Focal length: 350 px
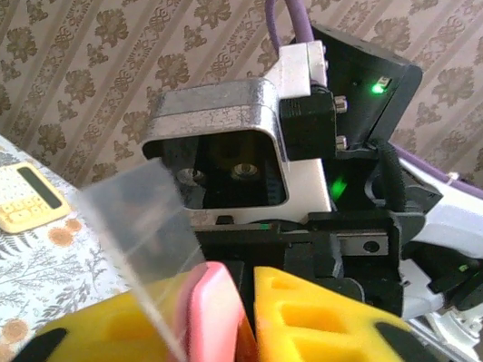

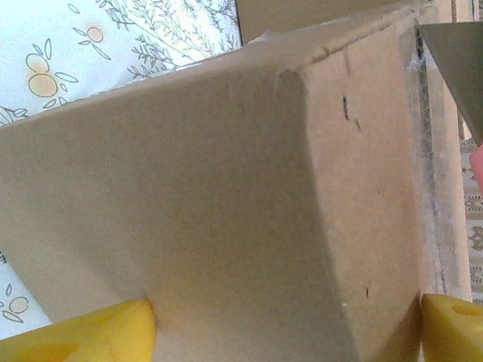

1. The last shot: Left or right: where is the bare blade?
Right
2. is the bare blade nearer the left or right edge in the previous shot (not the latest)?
Left
